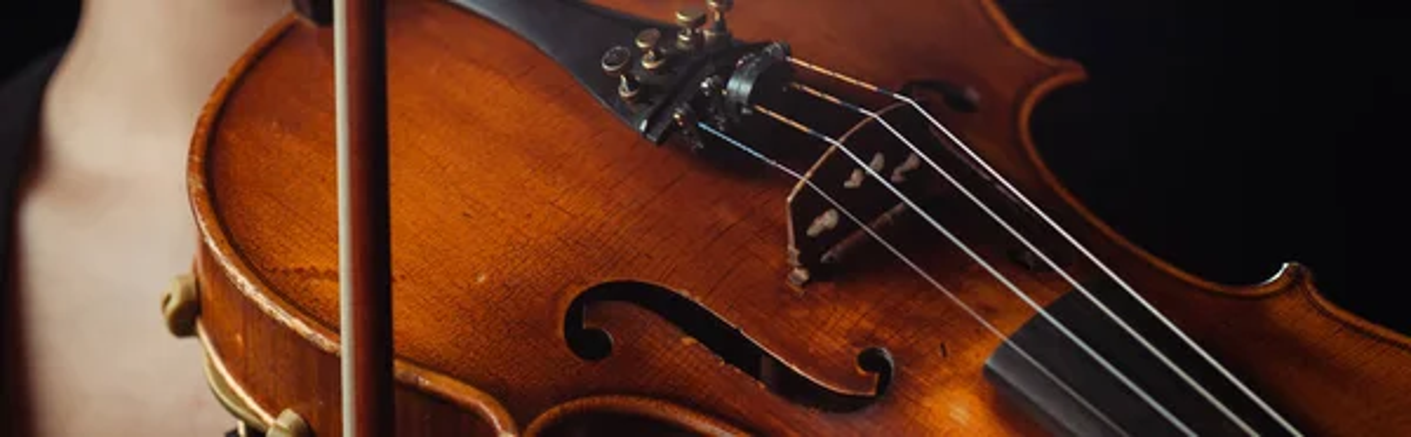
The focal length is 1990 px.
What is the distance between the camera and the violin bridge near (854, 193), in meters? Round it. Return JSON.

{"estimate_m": 0.36}

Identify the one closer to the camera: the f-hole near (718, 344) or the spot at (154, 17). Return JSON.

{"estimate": "f-hole near (718, 344)"}

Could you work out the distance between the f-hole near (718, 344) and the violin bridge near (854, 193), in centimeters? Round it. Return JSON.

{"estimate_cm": 4}

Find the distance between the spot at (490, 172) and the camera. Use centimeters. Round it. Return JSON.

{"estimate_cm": 38}

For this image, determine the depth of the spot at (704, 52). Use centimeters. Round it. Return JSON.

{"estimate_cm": 38}

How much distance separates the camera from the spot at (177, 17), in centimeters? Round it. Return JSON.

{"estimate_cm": 48}

